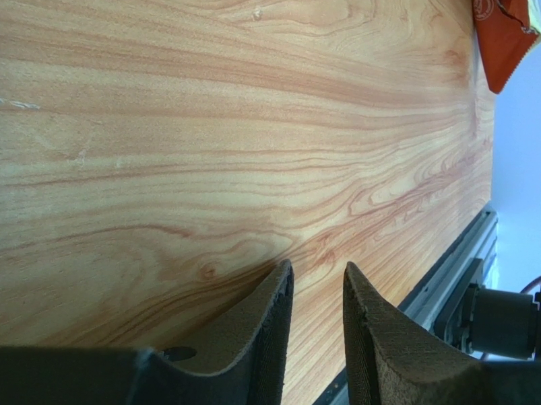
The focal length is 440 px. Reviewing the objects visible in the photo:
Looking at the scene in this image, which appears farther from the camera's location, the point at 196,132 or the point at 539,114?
the point at 539,114

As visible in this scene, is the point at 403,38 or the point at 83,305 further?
the point at 403,38

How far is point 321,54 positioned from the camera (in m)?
0.17

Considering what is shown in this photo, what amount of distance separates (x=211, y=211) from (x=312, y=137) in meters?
0.06

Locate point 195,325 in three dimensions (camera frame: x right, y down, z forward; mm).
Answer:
(-19, 33, 118)

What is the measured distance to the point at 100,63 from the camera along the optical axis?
0.09 meters

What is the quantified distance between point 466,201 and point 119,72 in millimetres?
416

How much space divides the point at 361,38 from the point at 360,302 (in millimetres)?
134

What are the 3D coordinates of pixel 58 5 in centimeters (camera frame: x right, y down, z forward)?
(-3.8, -3.6, 8.4)

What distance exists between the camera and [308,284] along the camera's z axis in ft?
0.55

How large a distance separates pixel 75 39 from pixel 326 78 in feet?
0.34

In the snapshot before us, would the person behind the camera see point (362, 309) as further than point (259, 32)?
No

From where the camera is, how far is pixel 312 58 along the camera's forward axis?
160 mm

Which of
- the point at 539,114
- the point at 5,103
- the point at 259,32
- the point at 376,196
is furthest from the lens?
the point at 539,114

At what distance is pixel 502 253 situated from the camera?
0.67 m

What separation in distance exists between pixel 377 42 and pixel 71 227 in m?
0.17

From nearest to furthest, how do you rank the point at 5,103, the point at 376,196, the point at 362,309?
the point at 5,103
the point at 362,309
the point at 376,196

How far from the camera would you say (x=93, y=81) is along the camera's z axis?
0.296 feet

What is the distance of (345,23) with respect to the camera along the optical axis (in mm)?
181

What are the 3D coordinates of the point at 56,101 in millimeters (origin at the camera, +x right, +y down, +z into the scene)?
(-39, -18, 84)

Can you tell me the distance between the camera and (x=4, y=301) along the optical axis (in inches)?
3.10

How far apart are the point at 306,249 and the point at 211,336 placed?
0.276ft

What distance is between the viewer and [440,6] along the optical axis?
302 mm
